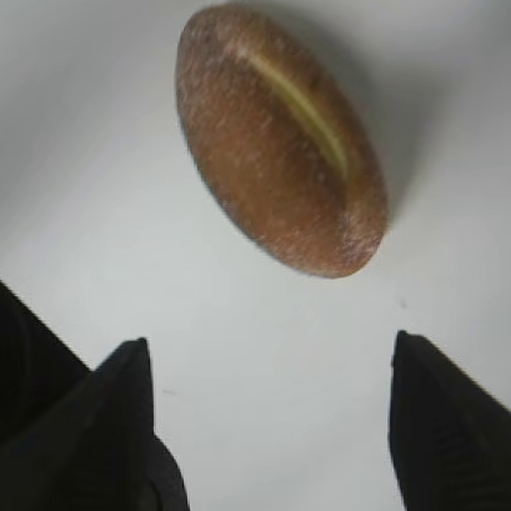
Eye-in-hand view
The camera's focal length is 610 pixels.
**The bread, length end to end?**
11.3 centimeters

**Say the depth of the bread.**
20.7 centimeters

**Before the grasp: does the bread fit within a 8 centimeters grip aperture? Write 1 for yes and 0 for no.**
1

